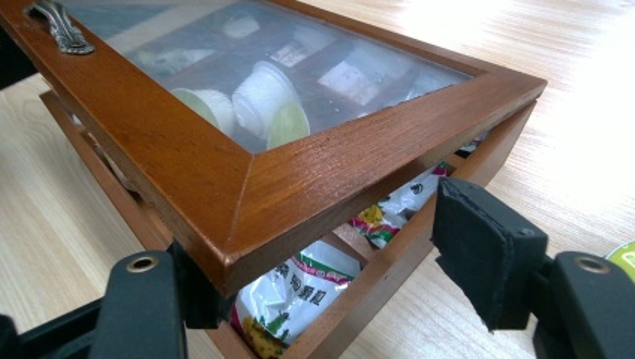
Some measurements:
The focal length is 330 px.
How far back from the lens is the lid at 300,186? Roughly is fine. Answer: 8cm
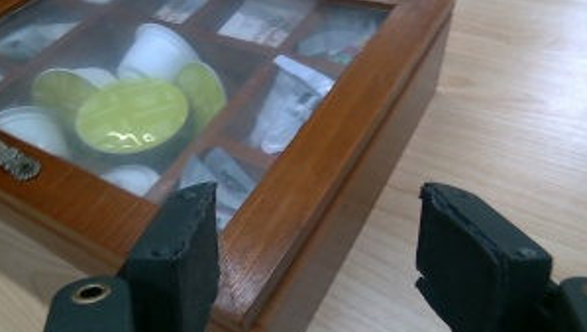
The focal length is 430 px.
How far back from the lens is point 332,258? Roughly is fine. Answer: 18cm
